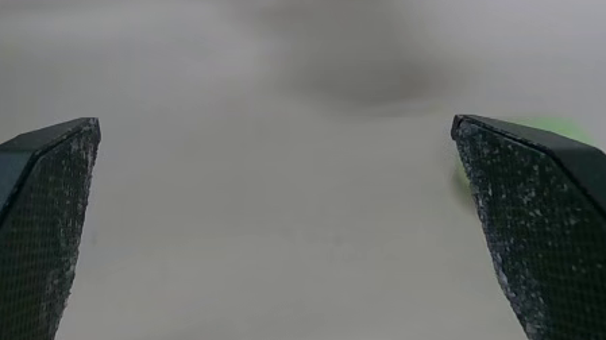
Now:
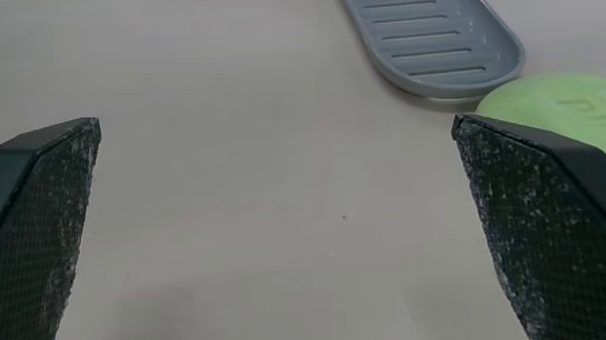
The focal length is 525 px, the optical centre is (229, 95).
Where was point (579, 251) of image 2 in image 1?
on the gripper
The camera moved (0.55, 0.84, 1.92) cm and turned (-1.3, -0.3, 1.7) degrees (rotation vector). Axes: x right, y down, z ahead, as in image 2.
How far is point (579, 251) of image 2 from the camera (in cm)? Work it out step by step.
Match in image 1: it moves with the camera, so can't triangulate
Depth ~ 6.7 cm
